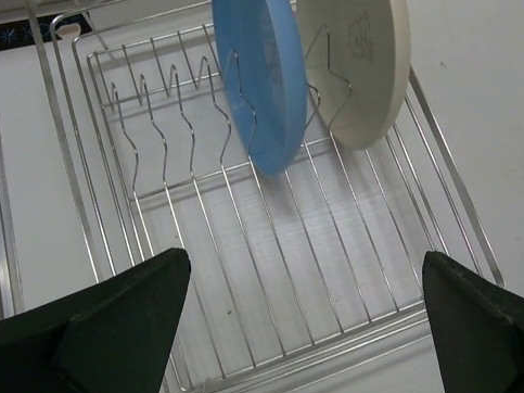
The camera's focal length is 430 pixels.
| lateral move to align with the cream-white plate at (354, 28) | Right 34 millimeters. |
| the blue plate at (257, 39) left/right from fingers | Left 48 millimeters. |
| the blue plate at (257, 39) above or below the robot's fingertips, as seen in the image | Above. |
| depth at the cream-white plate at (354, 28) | 366 millimeters. |
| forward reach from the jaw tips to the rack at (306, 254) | 169 millimeters. |
